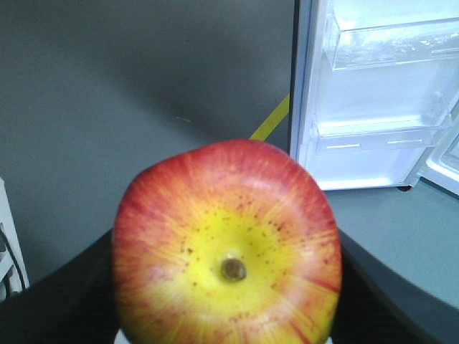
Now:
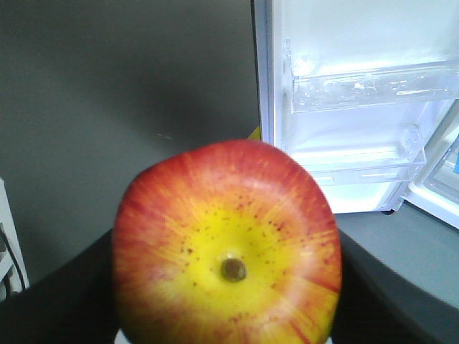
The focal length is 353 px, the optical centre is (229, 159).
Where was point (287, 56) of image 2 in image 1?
[331, 14]
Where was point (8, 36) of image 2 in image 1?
[26, 24]
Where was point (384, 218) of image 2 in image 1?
[400, 195]
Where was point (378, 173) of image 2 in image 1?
[403, 140]
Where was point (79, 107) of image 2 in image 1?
[100, 91]
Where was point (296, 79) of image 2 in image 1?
[342, 32]
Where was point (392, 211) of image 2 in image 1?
[409, 187]
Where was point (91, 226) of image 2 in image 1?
[115, 203]
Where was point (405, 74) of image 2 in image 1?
[442, 29]
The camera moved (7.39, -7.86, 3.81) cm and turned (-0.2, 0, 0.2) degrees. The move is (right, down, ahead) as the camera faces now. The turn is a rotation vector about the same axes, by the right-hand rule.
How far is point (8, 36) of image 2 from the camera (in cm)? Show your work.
Match in image 1: (26, 24)
Lens distortion: small
Corrected for the turn = (26, 24) rotated by (0.2, 0, -0.2) degrees = (25, 23)
Parallax in x = 25 - 8 = 17 px
Pixels from centre = 25 - 229 = -204 px
Depth = (focal length × move right - pixels from centre × move ahead) / parallax = (353 × 7.39 - (-204) × 3.81) / 17 = (2608.67 - (-777.24)) / 17 = 3385.91 / 17 = 199.2 cm
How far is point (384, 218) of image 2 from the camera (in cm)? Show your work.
Match in image 1: (400, 195)
Lens distortion: small
Corrected for the turn = (400, 195) rotated by (0.2, 0, -0.2) degrees = (400, 193)
Parallax in y = 193 - 218 = -25 px
Pixels from centre = 193 - 159 = 34 px
Depth = (focal length × move down - pixels from centre × move ahead) / parallax = (353 × (-7.86) - 34 × 3.81) / (-25) = (-2774.58 - 129.54) / (-25) = -2904.12 / (-25) = 116.2 cm
